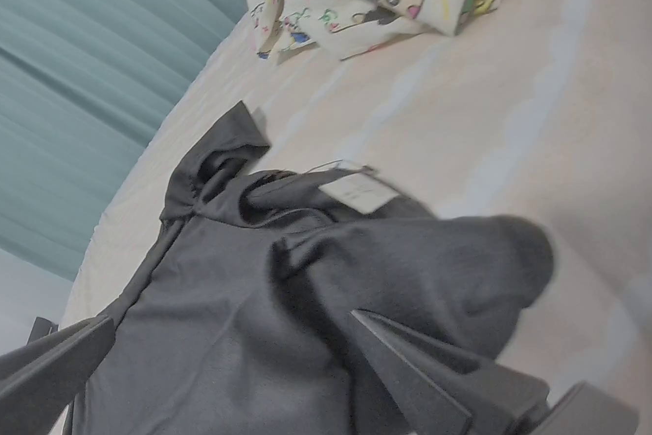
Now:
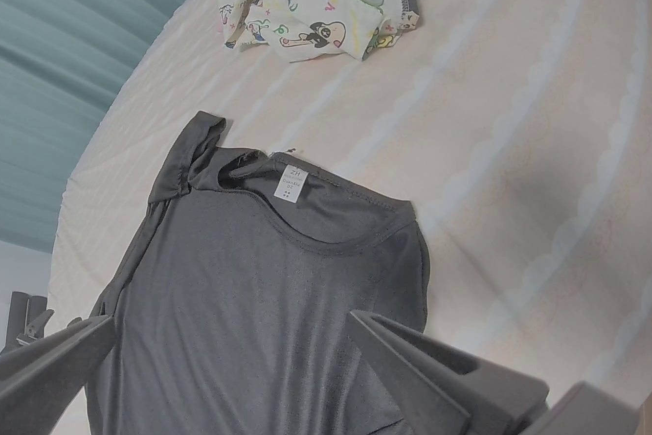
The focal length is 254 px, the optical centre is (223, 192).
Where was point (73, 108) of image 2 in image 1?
[115, 142]
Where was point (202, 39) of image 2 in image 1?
[238, 63]
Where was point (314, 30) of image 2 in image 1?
[374, 1]
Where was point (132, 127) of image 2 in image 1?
[160, 161]
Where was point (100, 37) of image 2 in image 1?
[144, 73]
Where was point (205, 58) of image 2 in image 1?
[238, 79]
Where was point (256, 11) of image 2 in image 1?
[292, 1]
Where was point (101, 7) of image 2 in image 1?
[146, 43]
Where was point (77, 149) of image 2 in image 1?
[116, 183]
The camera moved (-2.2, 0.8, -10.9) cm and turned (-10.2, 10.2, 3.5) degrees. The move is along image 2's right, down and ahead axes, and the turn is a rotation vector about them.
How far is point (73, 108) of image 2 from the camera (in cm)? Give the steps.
Same point in image 1: (115, 142)
Lens distortion: too large to triangulate
Depth ≈ 143.1 cm
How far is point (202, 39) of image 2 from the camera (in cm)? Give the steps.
Same point in image 1: (238, 63)
Lens distortion: too large to triangulate
Depth ≈ 55.2 cm
